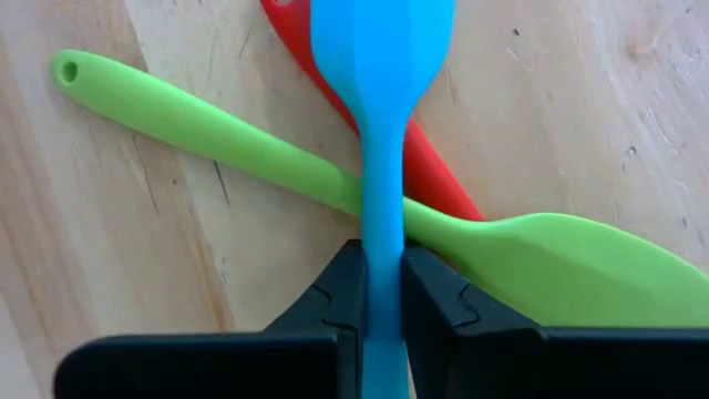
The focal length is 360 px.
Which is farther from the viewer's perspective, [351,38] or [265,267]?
[265,267]

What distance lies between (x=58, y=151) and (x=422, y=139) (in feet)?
0.385

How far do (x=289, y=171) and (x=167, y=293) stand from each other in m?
0.056

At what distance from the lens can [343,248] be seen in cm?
9.9

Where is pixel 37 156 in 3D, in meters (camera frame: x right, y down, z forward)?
(-0.104, -0.014, 0.118)

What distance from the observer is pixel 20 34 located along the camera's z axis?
118 millimetres

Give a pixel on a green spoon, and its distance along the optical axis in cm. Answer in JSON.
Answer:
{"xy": [234, 150], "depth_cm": 10.7}

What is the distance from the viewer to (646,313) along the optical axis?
0.308ft

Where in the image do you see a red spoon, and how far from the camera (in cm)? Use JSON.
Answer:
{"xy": [427, 178], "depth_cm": 10.5}

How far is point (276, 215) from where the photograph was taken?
113 mm

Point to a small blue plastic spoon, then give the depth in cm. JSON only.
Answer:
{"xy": [382, 67], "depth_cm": 9.2}

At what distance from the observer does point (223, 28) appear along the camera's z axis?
11.3 cm

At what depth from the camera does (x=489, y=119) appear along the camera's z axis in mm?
108

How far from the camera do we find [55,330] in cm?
11.8

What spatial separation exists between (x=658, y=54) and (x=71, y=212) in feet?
0.615

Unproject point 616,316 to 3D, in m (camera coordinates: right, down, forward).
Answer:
(0.069, 0.031, 0.095)

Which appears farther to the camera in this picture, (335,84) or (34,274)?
(34,274)

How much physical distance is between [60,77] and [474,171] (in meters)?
0.130

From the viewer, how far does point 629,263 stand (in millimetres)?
94

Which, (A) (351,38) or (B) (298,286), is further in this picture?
(B) (298,286)
